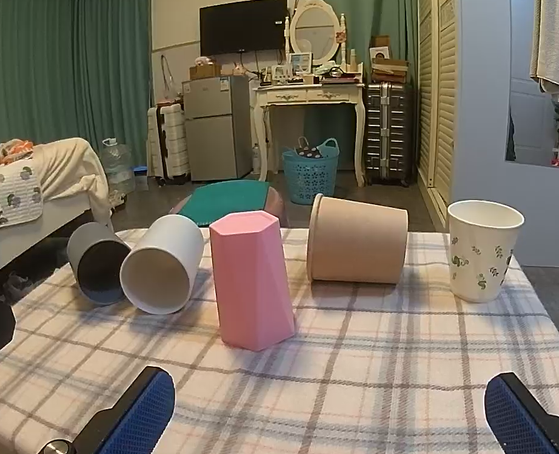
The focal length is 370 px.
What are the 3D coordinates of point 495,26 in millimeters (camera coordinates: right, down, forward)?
(731, -747, 1039)

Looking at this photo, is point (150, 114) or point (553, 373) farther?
point (150, 114)

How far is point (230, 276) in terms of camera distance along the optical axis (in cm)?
27.2

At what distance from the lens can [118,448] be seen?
0.236 feet

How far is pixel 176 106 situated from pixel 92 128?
1358mm

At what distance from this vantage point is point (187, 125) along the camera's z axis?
2.762 metres

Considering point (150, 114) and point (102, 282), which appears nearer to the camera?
point (102, 282)

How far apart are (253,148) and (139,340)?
283.5 centimetres

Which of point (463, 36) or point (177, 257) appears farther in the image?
point (463, 36)

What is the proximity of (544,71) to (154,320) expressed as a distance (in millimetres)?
1399

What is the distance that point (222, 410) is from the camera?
0.227 meters

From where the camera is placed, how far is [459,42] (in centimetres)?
110.7

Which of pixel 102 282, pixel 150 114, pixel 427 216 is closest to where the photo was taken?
pixel 102 282

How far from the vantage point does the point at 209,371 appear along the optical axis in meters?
0.264

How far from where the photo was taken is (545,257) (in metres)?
1.294

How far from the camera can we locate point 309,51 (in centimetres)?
262.2

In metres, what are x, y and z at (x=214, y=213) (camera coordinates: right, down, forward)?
(-0.130, -0.029, 0.746)

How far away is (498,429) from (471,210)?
11.42 inches

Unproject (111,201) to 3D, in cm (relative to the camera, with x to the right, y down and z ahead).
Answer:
(-120.9, -20.1, 249.1)

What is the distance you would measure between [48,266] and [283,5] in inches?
94.94

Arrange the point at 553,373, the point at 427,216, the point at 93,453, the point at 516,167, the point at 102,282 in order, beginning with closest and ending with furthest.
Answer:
the point at 93,453 < the point at 553,373 < the point at 102,282 < the point at 516,167 < the point at 427,216

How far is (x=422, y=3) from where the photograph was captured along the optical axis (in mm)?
2114

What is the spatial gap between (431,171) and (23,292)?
2.179 m
